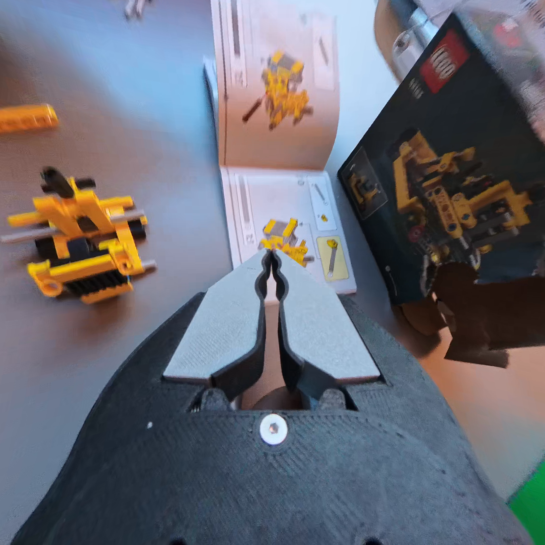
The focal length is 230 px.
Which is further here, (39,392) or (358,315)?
(39,392)

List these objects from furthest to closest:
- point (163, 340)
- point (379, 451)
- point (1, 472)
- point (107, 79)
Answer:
point (107, 79), point (1, 472), point (163, 340), point (379, 451)

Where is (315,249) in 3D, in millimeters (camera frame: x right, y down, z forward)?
(37, -20, 194)

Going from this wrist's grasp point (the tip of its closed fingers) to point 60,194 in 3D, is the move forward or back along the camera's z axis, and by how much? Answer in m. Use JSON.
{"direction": "back", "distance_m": 0.034}

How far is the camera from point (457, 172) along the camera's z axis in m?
0.133

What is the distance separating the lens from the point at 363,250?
210mm

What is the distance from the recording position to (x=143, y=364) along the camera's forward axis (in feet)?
0.220

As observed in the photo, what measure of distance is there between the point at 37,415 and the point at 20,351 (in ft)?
0.114

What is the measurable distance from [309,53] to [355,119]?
10.4 cm

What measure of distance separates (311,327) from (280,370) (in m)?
0.094

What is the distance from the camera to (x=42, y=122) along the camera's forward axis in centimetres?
15.9

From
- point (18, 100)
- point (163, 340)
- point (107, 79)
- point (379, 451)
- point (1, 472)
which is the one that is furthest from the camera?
point (107, 79)

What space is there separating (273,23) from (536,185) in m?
0.199

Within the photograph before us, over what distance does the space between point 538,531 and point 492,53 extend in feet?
0.948

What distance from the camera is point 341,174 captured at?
0.221 m

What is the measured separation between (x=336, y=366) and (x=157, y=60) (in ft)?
0.934

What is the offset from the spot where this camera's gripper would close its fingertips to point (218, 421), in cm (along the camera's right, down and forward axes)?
(-1.2, 4.7, -10.2)

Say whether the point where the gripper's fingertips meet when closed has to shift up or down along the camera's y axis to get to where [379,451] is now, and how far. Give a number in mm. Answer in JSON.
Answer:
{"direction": "down", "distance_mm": 51}

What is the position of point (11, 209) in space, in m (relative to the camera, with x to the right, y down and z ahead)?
(-0.161, -0.039, 0.141)

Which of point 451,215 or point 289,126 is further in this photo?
point 289,126

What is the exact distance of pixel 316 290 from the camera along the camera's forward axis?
3.86 inches

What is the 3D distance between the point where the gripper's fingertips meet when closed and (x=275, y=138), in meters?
0.104

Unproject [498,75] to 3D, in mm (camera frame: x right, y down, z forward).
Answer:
(106, -93, 107)

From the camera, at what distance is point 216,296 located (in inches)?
3.71

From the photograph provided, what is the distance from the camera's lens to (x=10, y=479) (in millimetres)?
110

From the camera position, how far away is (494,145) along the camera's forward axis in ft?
0.379

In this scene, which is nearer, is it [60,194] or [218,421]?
[218,421]
